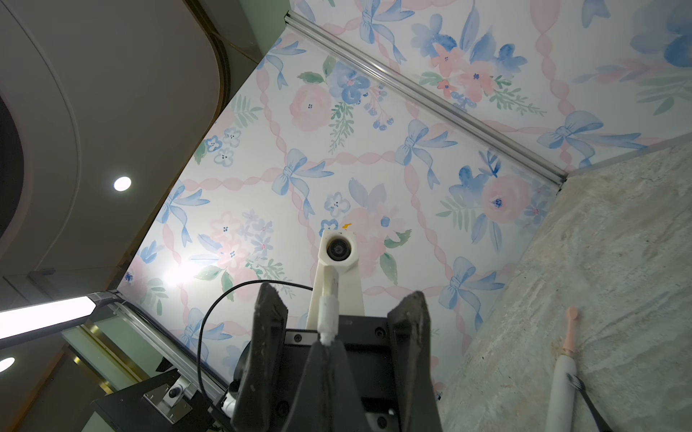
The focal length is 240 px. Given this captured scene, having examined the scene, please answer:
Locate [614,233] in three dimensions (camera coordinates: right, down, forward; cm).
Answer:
(50.3, 2.9, 42.9)

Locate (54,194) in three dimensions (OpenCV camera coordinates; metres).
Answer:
(-1.546, -0.115, 1.350)

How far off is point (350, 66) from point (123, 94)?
147.1cm

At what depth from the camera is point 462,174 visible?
0.722 meters

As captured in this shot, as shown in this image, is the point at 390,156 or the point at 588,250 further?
the point at 390,156

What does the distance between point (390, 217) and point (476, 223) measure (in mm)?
249

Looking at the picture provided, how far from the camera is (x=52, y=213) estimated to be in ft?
4.529

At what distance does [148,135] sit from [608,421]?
2255 mm

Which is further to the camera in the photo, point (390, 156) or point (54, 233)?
point (54, 233)

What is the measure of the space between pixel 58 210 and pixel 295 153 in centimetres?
161.2

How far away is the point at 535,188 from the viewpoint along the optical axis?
2.293 feet

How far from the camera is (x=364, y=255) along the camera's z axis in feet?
2.324

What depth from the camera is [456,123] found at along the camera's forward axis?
72.7 centimetres

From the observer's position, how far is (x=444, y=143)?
0.736m

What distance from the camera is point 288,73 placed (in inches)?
31.15

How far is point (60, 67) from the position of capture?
3.779 ft

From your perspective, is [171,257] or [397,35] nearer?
[397,35]
